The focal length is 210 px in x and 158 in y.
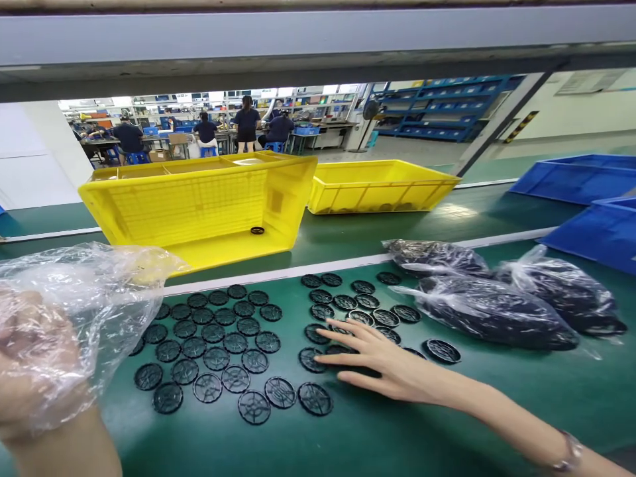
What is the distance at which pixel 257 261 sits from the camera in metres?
0.608

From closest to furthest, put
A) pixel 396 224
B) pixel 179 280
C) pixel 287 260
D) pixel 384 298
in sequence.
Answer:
1. pixel 179 280
2. pixel 384 298
3. pixel 287 260
4. pixel 396 224

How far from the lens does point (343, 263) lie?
68.1 cm

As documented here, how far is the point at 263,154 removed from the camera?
0.531 meters

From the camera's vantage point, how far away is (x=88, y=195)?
0.222 m

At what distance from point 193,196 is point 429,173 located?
3.299ft

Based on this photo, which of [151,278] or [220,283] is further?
[220,283]

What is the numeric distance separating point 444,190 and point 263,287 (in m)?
0.862

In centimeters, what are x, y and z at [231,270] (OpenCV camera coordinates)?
(-22.2, 12.1, 55.6)

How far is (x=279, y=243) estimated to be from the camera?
670mm

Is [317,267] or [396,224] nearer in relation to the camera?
[317,267]

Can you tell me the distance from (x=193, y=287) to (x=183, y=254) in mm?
174

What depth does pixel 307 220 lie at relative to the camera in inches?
35.14

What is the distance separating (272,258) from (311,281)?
14.1cm

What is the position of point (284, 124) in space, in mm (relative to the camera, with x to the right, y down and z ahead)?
(-532, -2730, 3950)

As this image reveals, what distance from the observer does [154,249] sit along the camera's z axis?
0.292m

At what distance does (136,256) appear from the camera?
247 millimetres

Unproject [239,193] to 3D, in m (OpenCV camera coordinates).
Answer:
(-0.207, -0.177, 0.586)

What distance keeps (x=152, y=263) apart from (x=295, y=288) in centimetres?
34.9

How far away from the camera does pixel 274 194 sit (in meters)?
0.615

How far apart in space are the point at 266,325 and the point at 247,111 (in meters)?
4.233

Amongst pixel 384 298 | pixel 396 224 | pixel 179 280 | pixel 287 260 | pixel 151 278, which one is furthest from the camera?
pixel 396 224
